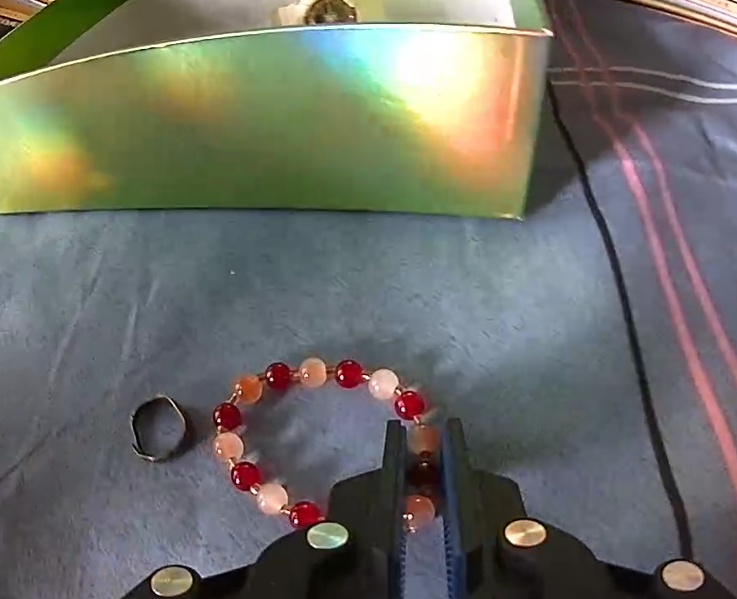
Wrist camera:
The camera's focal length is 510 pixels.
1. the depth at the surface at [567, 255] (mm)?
Approx. 166 mm
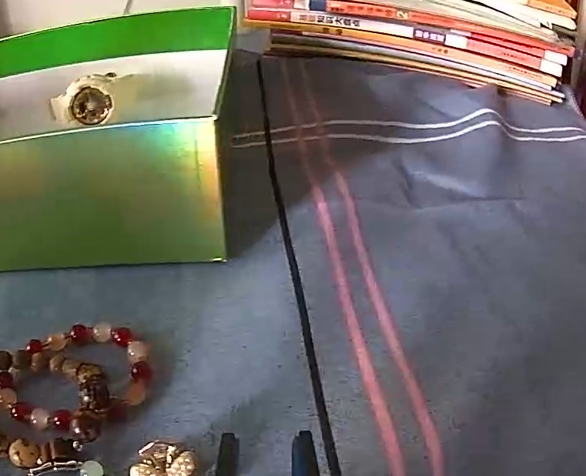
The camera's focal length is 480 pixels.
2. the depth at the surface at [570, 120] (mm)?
Approx. 385 mm
